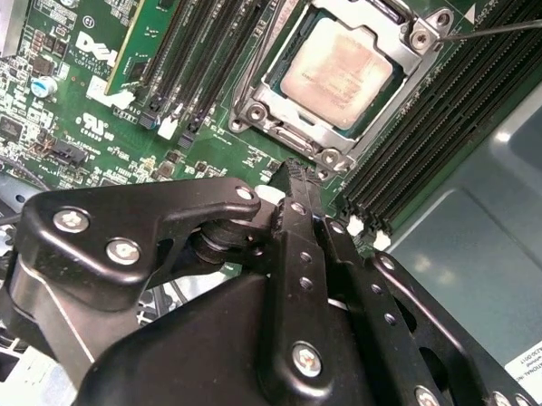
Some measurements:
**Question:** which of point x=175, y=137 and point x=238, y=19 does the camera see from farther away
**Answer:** point x=175, y=137

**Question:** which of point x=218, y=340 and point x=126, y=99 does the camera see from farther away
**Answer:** point x=126, y=99

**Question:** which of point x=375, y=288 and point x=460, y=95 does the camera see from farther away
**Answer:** point x=460, y=95

